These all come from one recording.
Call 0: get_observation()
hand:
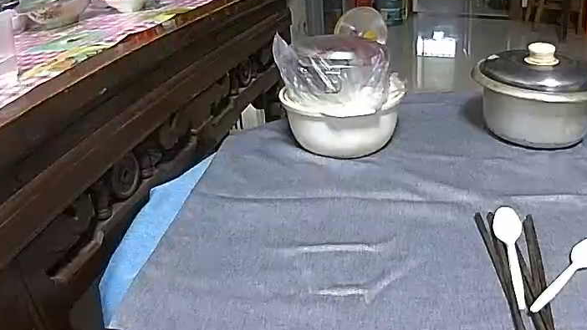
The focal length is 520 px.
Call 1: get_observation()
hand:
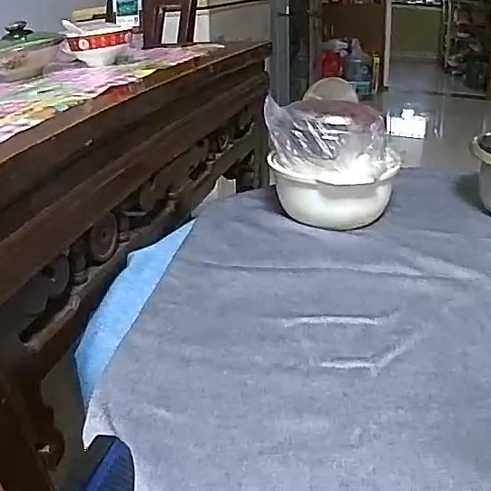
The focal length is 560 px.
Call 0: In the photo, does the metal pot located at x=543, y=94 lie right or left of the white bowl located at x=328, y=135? Right
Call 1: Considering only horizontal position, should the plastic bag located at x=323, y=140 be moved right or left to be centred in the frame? Left
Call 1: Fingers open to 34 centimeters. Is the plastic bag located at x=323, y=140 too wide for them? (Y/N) N
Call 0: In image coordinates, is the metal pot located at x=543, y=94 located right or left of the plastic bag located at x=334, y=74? Right
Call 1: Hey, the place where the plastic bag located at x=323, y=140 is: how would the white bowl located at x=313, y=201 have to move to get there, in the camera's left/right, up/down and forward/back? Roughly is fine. Right by 1 centimeter / up by 7 centimeters / back by 4 centimeters
